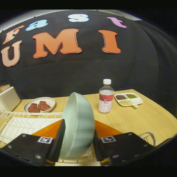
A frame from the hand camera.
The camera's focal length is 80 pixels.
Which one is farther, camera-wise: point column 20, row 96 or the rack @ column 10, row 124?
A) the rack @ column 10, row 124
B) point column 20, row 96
B
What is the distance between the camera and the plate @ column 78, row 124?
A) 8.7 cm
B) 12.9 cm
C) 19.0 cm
A
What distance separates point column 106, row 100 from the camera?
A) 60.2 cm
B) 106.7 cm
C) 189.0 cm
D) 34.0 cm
D
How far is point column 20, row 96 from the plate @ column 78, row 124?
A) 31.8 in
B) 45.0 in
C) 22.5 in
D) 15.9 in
A
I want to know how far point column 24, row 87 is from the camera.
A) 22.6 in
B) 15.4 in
A
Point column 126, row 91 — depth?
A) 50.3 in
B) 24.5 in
B
